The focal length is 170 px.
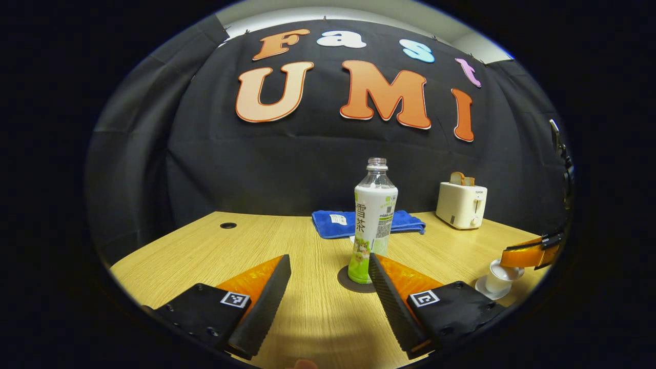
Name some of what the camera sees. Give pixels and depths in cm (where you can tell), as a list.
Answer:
- tabletop [205, 240]: 28.0 cm
- teacup [499, 277]
- water bottle [373, 220]
- dark coaster [346, 281]: 21.1 cm

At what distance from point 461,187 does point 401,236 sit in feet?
0.865

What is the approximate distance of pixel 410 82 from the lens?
1.487 feet

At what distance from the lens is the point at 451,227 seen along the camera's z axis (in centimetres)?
40.0

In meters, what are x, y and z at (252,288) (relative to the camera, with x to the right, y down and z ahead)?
(-0.049, 0.076, 0.079)

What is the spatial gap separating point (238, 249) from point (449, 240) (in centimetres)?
49.8

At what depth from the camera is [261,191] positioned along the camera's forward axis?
1.651 feet

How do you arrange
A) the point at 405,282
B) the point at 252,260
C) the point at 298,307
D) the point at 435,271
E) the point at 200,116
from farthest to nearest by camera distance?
the point at 200,116, the point at 252,260, the point at 435,271, the point at 298,307, the point at 405,282

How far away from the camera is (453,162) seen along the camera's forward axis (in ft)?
1.651

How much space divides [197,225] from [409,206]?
71.1 cm

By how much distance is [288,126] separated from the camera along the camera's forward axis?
1.546 ft

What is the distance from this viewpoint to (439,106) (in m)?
0.468

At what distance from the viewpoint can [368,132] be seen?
0.486 m

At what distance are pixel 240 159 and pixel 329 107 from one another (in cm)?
34.9

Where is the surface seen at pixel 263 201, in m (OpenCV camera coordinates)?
(-0.211, 0.054, 0.511)

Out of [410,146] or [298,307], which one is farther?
[410,146]

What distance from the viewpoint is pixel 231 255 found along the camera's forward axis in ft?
0.820

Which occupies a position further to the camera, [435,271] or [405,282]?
[435,271]
